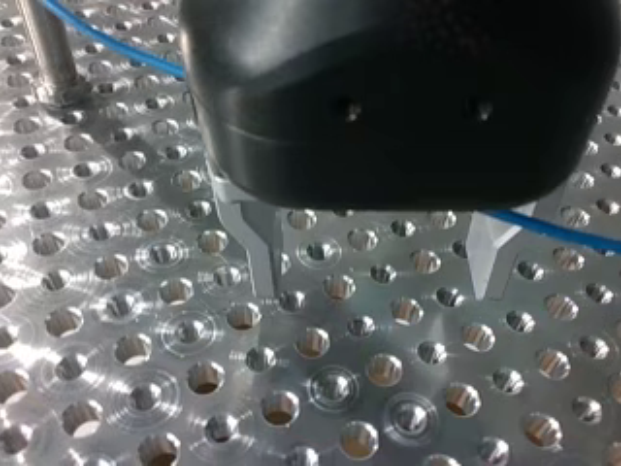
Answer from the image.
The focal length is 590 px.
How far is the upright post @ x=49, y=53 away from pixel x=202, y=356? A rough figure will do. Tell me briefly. Roughly 118 millimetres.
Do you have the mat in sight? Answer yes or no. No.
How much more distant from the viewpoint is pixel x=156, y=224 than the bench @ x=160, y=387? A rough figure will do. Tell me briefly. Depth difference is 37 millimetres.
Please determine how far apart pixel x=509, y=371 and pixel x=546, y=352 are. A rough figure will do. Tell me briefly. roughly 13 millimetres
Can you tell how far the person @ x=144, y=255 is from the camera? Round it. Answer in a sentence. I'd need a view that shows the person, and this one doesn't.
